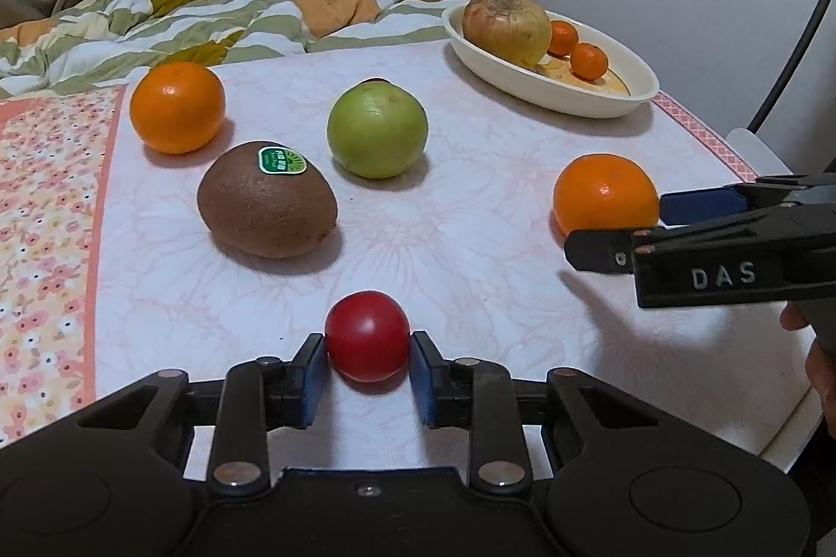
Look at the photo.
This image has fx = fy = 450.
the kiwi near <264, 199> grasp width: 5.7 cm
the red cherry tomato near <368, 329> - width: 2.8 cm
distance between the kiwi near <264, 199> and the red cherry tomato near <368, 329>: 7.0 cm
